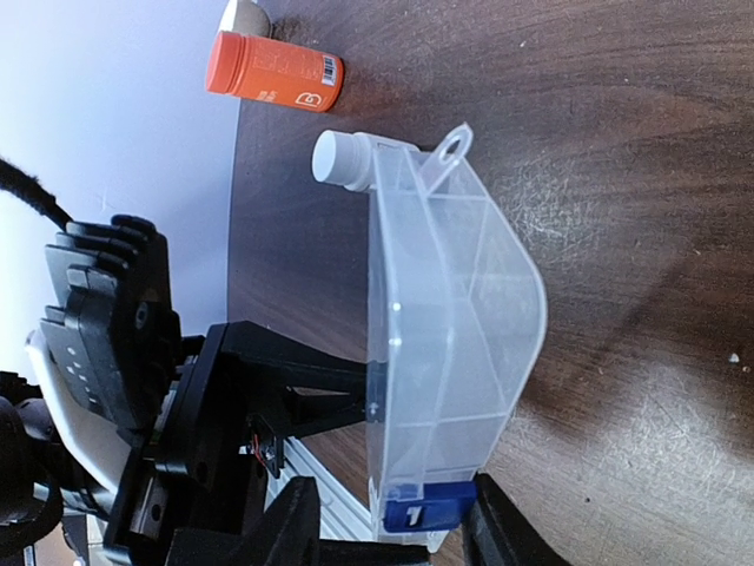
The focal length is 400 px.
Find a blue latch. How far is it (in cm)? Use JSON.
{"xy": [445, 504], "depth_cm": 8.2}
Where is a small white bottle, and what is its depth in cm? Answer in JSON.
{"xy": [342, 158], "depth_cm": 19.9}
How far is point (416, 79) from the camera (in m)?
0.232
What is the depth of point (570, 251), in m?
0.155
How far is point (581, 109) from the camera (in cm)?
14.6
